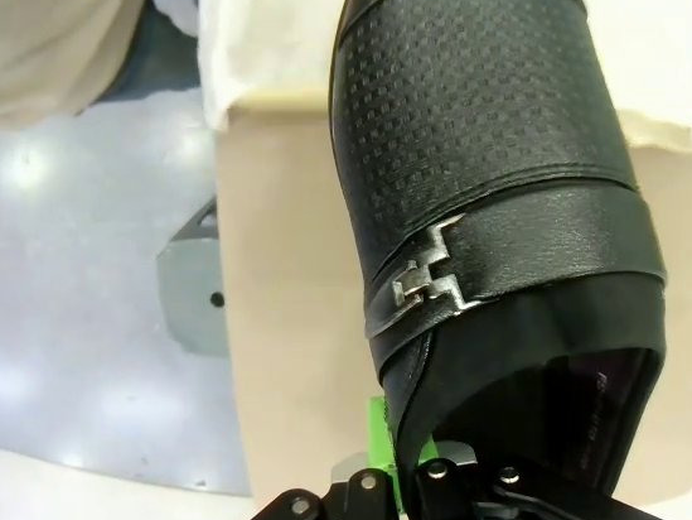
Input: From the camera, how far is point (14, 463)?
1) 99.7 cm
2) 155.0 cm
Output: 2
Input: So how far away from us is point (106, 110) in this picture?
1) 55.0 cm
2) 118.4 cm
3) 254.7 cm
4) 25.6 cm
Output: 2
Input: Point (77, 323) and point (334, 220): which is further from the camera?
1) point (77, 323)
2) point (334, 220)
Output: 1
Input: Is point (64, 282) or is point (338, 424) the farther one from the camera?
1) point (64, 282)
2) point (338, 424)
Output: 1
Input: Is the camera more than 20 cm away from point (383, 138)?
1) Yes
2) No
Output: 2
